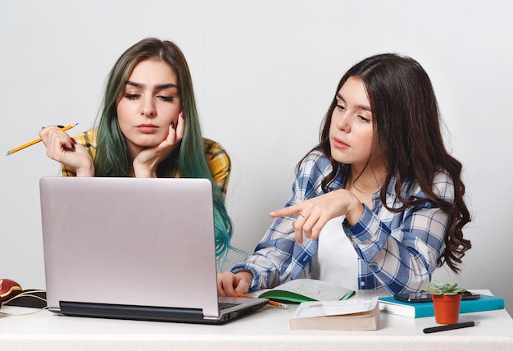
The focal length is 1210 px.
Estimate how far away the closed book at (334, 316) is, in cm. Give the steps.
Edge pixels: (289, 320), (379, 314)
Actual span across the view ≈ 17.3 cm
Apparent span = √((379 − 289)² + (320 − 314)²) = 90 px
Depth = focal length × actual span ÷ apparent span = 1210 × 17.3 ÷ 90 = 232.6 cm
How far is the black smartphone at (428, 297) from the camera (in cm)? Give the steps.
Edge pixels: (394, 298), (479, 294)
Actual span across the view ≈ 18.0 cm
Apparent span = √((479 − 394)² + (298 − 294)²) = 85 px
Depth = focal length × actual span ÷ apparent span = 1210 × 18.0 ÷ 85 = 256.2 cm
